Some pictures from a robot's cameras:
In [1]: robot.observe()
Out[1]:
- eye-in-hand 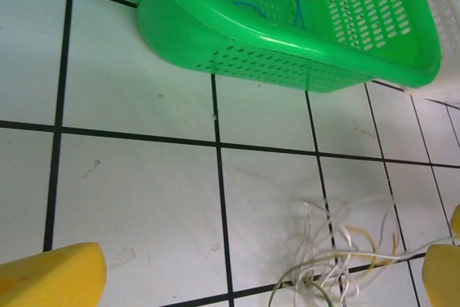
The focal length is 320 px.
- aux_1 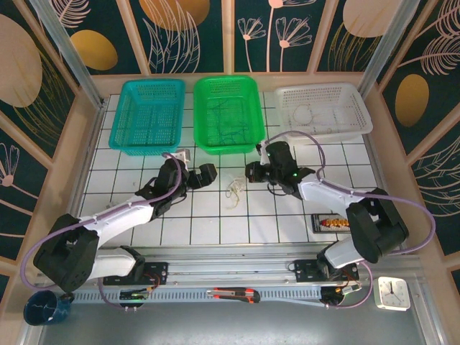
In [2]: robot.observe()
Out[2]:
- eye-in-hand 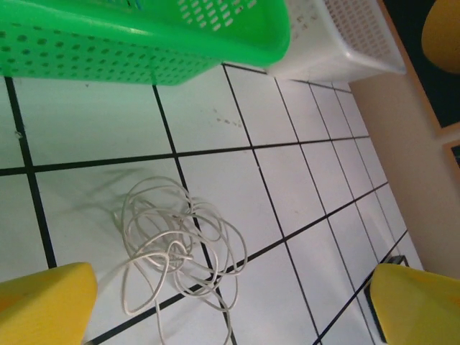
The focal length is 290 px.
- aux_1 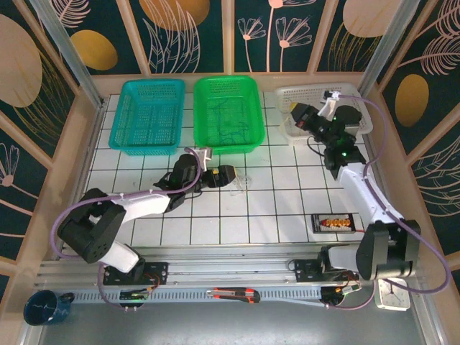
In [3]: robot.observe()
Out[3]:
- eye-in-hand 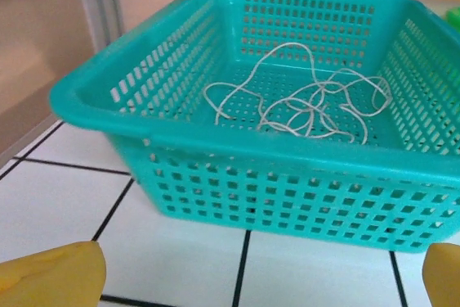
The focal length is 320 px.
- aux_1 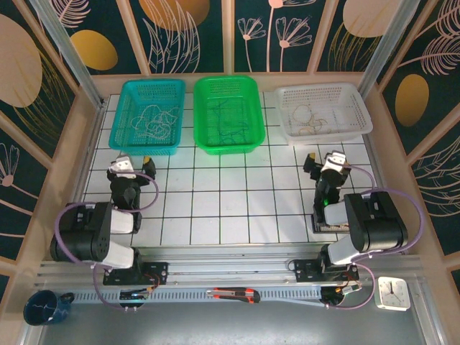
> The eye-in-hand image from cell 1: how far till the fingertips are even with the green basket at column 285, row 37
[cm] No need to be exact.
10 centimetres
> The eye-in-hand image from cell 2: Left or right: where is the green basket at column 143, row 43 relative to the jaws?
left
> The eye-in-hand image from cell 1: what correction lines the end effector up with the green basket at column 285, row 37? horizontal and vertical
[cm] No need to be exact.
right 1 centimetre; up 5 centimetres
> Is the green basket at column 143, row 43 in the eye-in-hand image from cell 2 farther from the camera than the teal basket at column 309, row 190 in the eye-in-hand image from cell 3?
no
